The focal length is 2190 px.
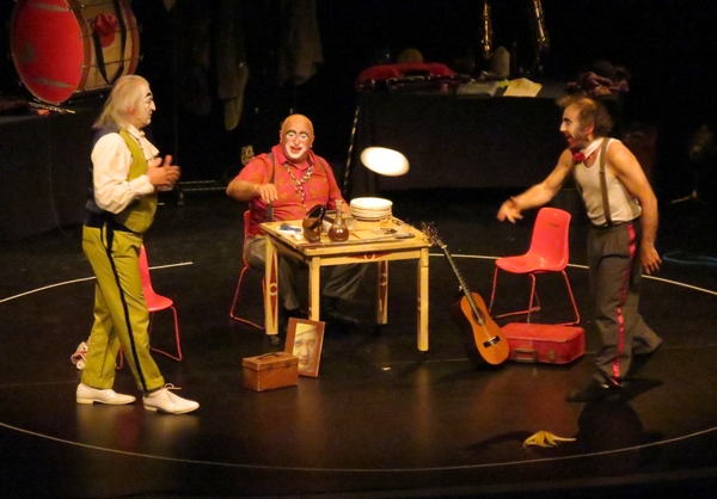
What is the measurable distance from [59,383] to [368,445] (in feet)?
6.11

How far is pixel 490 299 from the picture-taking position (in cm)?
1251

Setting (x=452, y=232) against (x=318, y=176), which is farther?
(x=452, y=232)

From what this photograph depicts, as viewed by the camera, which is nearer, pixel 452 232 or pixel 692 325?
pixel 692 325

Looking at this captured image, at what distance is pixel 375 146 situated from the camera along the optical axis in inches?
637

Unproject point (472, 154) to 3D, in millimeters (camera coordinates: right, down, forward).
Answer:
(853, -710, 16406)

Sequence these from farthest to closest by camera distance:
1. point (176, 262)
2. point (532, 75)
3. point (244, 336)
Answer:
point (532, 75), point (176, 262), point (244, 336)

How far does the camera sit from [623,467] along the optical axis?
845 cm

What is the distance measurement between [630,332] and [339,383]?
1.35 m

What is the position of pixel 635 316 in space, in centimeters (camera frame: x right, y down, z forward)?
(125, 30, 989)

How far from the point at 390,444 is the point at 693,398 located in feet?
5.47

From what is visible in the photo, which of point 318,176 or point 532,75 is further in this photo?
point 532,75

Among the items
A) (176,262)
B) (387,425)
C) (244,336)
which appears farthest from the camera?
(176,262)

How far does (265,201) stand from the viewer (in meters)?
10.7

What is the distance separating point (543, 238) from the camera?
1189 centimetres

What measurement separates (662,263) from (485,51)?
355 centimetres

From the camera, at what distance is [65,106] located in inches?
604

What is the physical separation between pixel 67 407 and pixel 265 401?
0.87m

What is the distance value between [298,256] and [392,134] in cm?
593

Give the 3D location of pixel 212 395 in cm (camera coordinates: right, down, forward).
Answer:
(-66, 66, 982)

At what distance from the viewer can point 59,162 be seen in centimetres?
1499

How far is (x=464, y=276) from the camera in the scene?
523 inches

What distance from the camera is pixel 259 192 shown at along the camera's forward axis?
10783 mm
